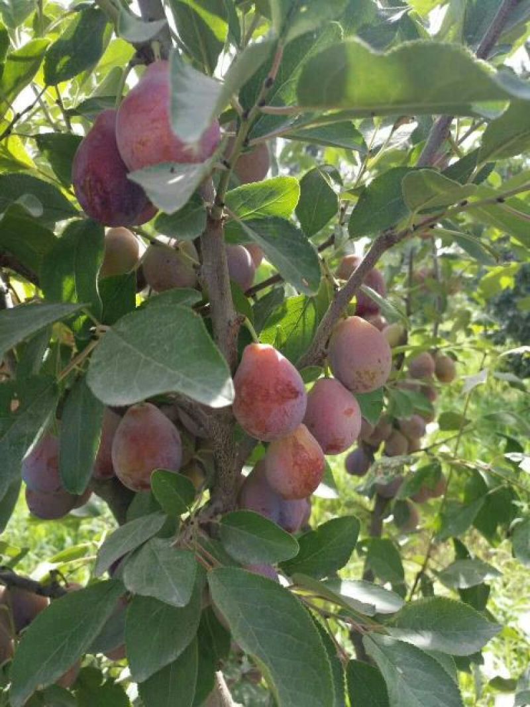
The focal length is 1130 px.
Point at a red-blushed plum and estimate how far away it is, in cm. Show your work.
Location: (107, 179)
Edges: (91, 129), (123, 224)
Span in pixels = √((123 - 91)² + (224 - 129)²) = 100 px
Real span ≈ 5.1 cm
Depth = focal length · real span / span in pixels = 1130 · 5.1 / 100 = 57.6 cm
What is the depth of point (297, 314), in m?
0.706
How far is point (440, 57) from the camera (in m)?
0.441
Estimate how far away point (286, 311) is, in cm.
70.6
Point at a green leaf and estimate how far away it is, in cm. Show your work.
Location: (159, 359)
Edges: (93, 356), (225, 362)
Span in pixels = √((225 - 93)² + (362 - 356)²) = 132 px
Real span ≈ 5.8 cm
Depth = focal length · real span / span in pixels = 1130 · 5.8 / 132 = 49.7 cm
